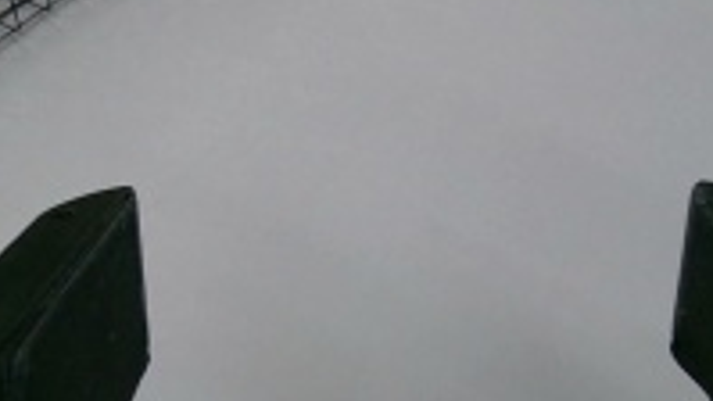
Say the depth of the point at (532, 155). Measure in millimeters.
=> Roughly 234 millimeters.
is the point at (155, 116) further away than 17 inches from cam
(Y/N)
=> N.
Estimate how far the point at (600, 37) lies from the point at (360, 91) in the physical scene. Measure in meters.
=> Roughly 0.086 meters.
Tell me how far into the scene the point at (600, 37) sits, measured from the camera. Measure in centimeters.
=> Roughly 26.4 centimeters.
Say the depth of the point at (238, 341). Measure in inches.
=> Roughly 7.8 inches.
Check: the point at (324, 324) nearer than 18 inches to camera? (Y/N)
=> Y.
